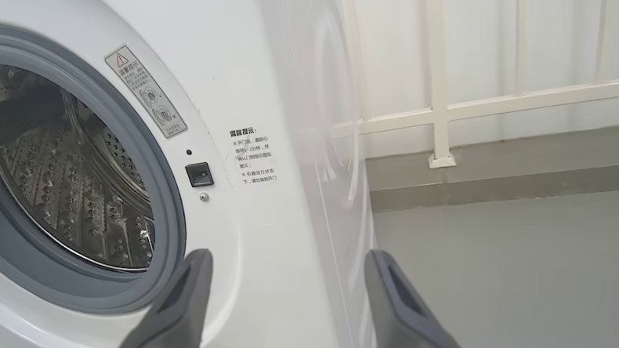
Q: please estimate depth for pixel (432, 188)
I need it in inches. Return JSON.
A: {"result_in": 42.2}
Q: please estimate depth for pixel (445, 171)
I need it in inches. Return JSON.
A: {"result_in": 43.5}
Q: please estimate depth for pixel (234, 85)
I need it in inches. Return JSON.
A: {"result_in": 10.3}
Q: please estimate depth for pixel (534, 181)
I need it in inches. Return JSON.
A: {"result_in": 41.4}
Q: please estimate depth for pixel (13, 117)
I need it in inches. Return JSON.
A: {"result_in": 18.6}
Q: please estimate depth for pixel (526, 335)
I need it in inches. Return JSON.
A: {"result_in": 25.4}
